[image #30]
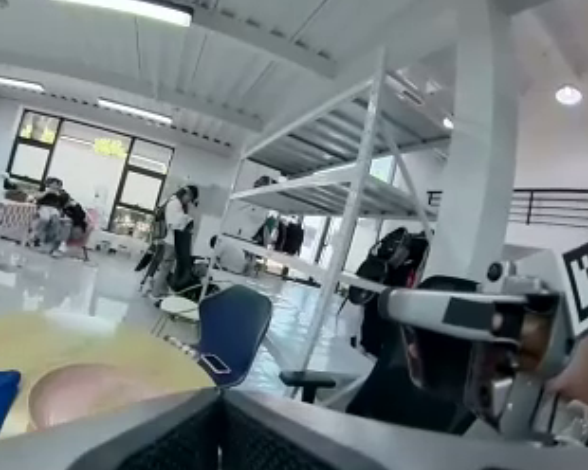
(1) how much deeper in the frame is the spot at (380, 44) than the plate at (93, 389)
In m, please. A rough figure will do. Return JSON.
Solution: {"result_m": 1.9}
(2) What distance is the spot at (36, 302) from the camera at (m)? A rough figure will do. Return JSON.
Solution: {"result_m": 1.9}
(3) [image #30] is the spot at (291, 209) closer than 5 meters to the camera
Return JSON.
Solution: {"result": true}
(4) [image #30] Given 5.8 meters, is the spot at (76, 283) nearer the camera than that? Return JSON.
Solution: {"result": true}
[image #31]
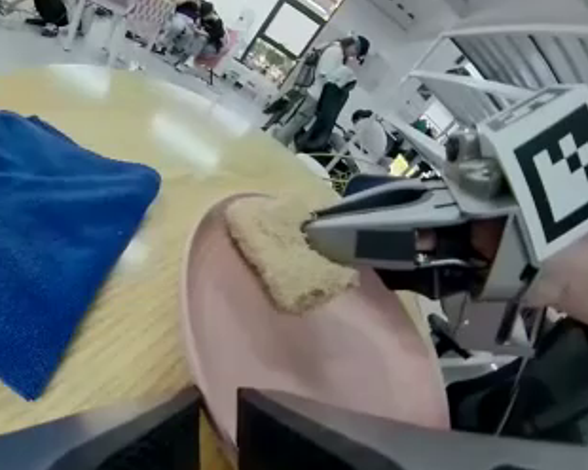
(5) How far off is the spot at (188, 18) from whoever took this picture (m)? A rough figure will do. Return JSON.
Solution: {"result_m": 3.4}
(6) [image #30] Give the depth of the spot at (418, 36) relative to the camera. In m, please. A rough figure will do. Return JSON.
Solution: {"result_m": 2.0}
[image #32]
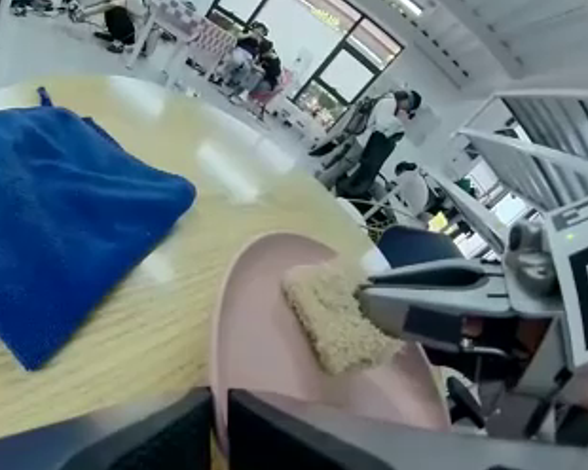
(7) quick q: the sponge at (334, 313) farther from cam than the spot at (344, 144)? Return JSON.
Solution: {"result": false}
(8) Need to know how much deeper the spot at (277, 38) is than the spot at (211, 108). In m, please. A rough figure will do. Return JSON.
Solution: {"result_m": 4.2}
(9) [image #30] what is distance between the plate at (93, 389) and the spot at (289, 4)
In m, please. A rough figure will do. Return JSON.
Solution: {"result_m": 2.8}
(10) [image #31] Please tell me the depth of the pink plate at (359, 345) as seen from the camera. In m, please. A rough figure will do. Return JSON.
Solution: {"result_m": 0.2}
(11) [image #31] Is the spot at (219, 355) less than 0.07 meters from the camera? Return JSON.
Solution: {"result": false}
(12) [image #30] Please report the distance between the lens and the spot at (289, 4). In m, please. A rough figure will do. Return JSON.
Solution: {"result_m": 2.1}
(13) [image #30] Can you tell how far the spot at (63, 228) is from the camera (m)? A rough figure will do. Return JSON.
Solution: {"result_m": 3.5}
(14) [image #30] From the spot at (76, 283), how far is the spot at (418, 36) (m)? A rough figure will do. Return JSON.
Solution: {"result_m": 4.2}
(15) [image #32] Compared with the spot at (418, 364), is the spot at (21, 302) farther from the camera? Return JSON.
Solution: {"result": false}
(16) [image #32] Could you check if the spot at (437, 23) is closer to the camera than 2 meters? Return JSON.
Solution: {"result": false}
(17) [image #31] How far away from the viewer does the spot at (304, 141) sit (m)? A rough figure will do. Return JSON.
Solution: {"result_m": 2.8}
